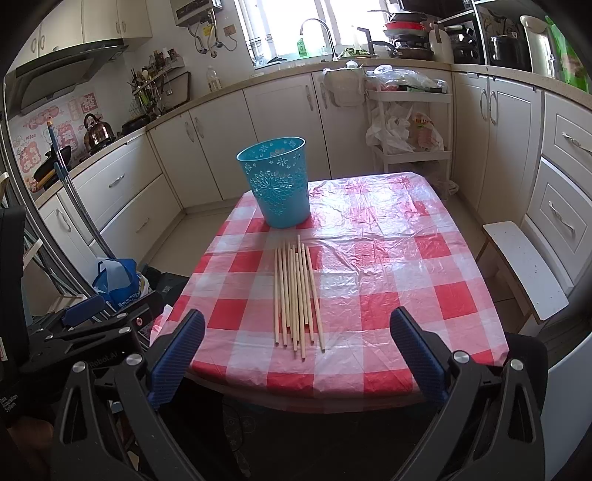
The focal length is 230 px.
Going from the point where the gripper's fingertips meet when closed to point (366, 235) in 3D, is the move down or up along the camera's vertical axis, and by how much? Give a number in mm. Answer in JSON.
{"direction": "up", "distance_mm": 59}

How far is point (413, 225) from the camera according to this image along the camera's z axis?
385 mm

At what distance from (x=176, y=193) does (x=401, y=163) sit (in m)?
1.477

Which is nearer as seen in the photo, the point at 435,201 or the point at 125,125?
the point at 435,201

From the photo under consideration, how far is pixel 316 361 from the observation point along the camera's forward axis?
0.241 meters

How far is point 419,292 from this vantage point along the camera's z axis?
28.1 cm

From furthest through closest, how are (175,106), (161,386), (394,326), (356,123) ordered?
1. (175,106)
2. (356,123)
3. (394,326)
4. (161,386)

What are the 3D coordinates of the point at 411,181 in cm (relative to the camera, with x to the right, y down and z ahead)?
(28.0, -16.6, 49.8)

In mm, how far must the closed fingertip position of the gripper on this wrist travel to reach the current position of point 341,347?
154

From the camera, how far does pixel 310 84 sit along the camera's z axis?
914 millimetres

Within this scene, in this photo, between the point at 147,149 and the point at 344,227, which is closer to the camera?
the point at 344,227

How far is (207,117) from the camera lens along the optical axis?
1.080 meters

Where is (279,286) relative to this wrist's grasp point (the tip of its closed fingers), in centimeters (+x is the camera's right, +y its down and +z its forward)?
(-2.9, 2.2, 21.9)

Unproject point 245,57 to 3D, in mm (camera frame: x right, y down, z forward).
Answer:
(-381, -1387, 1189)

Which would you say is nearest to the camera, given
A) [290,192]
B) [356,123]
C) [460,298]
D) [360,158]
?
[460,298]

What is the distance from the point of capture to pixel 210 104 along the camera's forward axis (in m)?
1.020

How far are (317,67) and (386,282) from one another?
1.067 metres

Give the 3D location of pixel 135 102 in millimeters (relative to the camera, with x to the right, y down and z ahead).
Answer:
(-1383, -1243, 1270)

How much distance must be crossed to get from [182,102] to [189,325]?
6.227 feet

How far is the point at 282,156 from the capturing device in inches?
14.01

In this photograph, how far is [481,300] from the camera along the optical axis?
23.3cm

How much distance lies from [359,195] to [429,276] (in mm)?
266

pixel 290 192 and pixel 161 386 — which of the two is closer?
pixel 161 386

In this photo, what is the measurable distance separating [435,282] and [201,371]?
348 millimetres

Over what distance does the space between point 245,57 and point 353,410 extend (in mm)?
1911

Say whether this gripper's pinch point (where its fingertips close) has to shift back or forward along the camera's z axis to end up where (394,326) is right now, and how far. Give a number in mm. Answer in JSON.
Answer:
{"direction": "back", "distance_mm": 21}

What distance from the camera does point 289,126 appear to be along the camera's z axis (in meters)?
1.091
